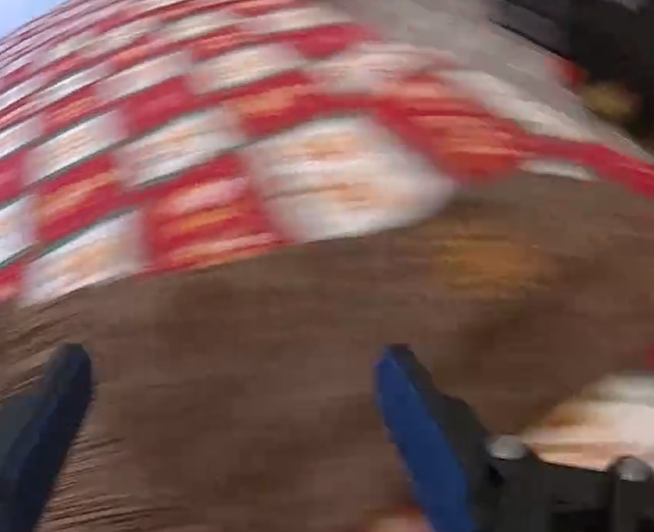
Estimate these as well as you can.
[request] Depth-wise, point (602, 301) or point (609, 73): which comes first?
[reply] point (602, 301)
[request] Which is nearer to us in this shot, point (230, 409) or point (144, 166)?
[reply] point (230, 409)
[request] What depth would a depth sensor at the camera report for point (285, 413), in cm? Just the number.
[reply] 16
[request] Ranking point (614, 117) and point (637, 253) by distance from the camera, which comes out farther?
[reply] point (614, 117)
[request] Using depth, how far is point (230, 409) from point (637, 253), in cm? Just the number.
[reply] 17
